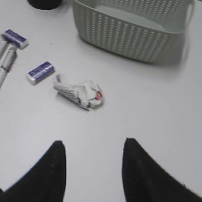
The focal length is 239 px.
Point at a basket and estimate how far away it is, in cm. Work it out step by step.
Location: (135, 34)
Edge pixels: (78, 32), (185, 32)
Span in the image = 185 − 78 = 107 px
True span ≈ 19.0 cm
Distance from the camera = focal length × true span / span in the image = 239 × 19.0 / 107 = 42.4 cm
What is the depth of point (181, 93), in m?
0.44
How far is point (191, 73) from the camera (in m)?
0.47
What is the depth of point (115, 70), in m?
0.45
